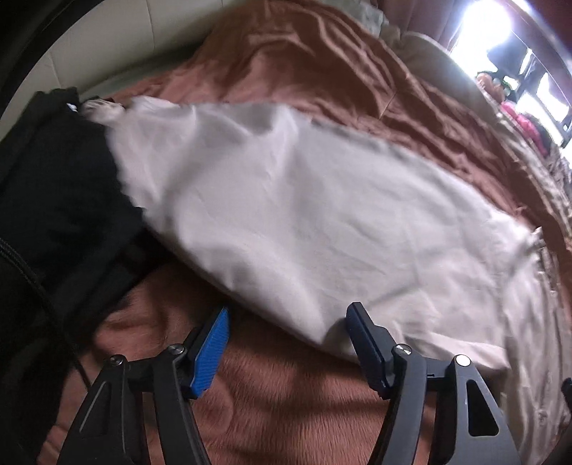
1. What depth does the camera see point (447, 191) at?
Seen from the camera, point (447, 191) lies at a depth of 19.8 cm.
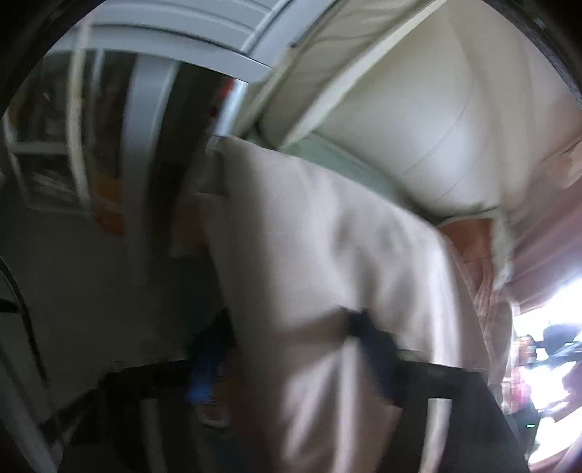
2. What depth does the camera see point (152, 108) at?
Seen from the camera, point (152, 108) lies at a depth of 12.6 cm.
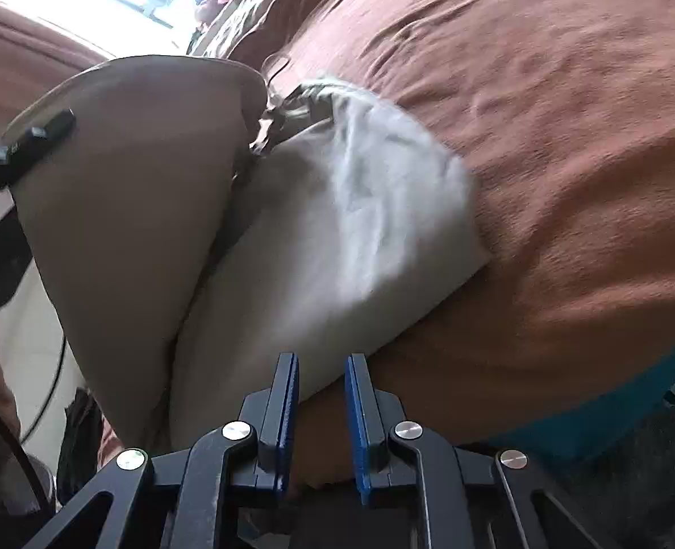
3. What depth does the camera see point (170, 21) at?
Seen from the camera, point (170, 21) lies at a depth of 167.5 cm.
